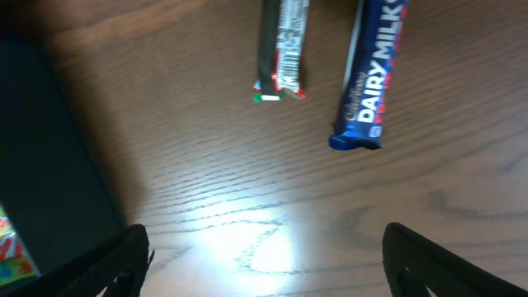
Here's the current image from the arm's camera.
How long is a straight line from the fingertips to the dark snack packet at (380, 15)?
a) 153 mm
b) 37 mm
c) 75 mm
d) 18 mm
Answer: a
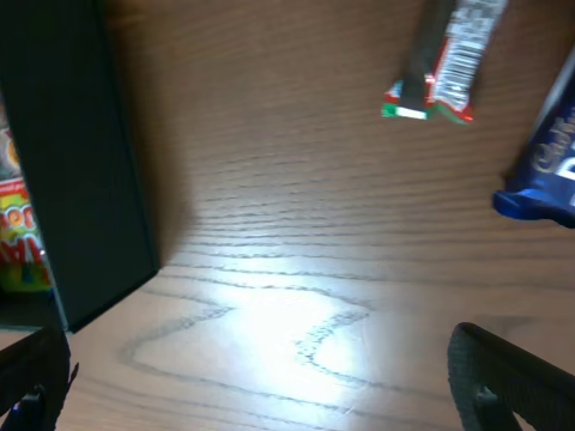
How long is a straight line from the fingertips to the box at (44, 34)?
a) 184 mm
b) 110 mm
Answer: a
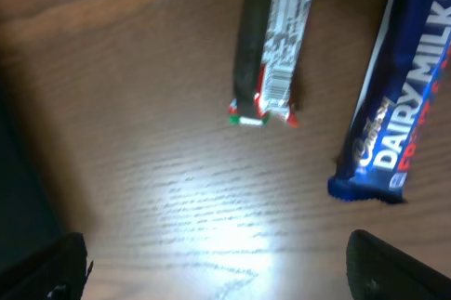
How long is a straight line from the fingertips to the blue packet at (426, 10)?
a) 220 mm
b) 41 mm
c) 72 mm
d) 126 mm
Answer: d
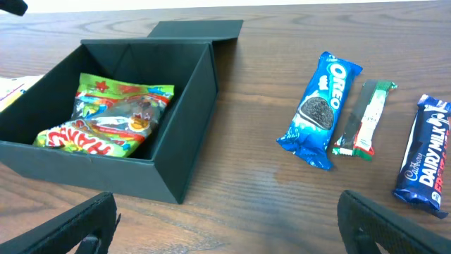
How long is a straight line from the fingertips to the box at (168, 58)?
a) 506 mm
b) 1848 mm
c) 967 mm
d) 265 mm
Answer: d
